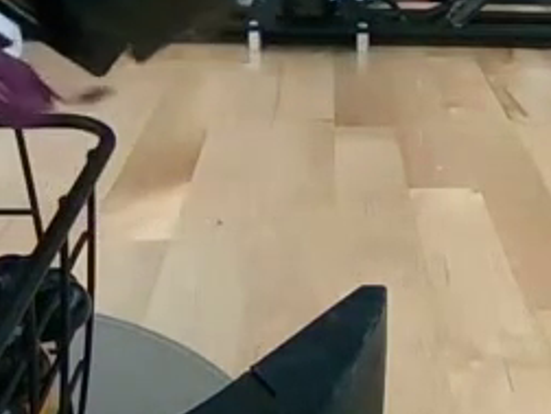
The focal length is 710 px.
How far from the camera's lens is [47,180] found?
1.733 ft

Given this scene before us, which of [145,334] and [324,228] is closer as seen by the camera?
[145,334]

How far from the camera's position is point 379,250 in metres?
0.428

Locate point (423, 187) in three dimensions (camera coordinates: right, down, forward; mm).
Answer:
(106, -14, 498)

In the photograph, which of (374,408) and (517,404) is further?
(517,404)

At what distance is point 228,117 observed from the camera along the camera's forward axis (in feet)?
2.030

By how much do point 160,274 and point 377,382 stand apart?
1.092 ft

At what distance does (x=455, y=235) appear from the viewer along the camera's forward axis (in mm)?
439

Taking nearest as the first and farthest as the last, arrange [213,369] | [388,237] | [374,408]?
[374,408] → [213,369] → [388,237]

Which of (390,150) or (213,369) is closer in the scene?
(213,369)

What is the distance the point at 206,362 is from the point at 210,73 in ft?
1.399

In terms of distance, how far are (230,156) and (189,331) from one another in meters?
0.207

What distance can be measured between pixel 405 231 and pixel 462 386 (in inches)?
5.66

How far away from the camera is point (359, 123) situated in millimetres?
603

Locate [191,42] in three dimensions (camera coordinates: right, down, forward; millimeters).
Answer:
(-87, -178, 797)

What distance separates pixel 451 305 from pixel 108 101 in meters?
0.398

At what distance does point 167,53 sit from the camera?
783mm

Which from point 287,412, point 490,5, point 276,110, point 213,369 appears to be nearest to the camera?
point 287,412

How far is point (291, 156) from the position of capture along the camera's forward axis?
0.550 metres

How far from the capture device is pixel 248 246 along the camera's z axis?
17.38 inches

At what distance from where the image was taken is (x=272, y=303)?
15.29 inches

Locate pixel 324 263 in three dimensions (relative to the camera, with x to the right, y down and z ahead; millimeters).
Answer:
(30, 33, 420)

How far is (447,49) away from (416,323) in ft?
1.634
